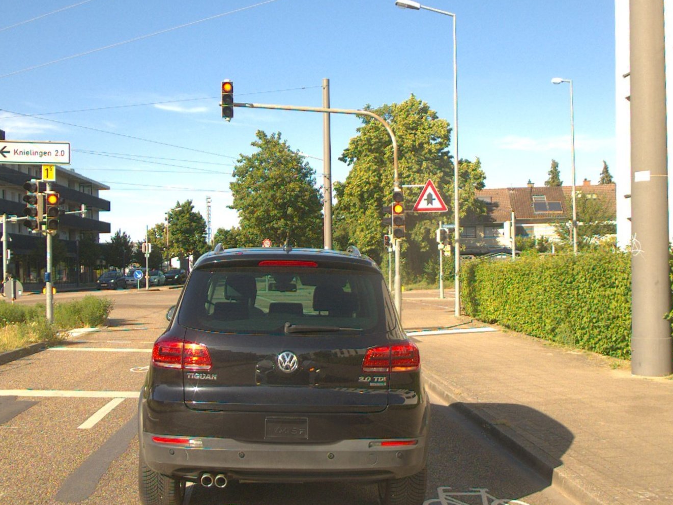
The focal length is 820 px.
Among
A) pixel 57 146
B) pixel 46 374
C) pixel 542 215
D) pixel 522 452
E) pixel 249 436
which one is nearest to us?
pixel 249 436

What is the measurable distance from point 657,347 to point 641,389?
4.43 feet

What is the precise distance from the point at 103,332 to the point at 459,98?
1187 cm

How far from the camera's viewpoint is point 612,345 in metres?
13.5

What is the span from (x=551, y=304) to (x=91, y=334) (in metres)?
10.3

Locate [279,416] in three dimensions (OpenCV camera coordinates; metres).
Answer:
(-0.32, 0.88, 4.62)

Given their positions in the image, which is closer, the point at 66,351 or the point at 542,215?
the point at 66,351

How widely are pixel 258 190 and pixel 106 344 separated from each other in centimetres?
5127

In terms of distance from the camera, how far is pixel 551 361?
1279 cm

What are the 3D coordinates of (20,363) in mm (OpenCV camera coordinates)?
(-5022, 1687, 12849)

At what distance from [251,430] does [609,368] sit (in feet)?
26.9

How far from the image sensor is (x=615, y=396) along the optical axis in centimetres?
923

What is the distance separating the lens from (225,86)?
19198 mm

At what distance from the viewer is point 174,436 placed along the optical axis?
4.59m

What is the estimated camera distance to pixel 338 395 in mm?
4656

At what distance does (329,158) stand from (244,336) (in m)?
47.5

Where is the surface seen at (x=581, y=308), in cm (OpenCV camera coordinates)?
(419, 91, 1427)

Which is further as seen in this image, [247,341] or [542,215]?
[542,215]

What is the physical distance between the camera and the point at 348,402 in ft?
15.3

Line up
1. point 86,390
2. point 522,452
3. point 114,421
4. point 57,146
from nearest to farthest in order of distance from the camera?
point 522,452
point 114,421
point 86,390
point 57,146

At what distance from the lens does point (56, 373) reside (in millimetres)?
11812

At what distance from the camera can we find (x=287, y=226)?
68569 mm

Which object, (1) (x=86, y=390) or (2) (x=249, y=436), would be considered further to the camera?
(1) (x=86, y=390)
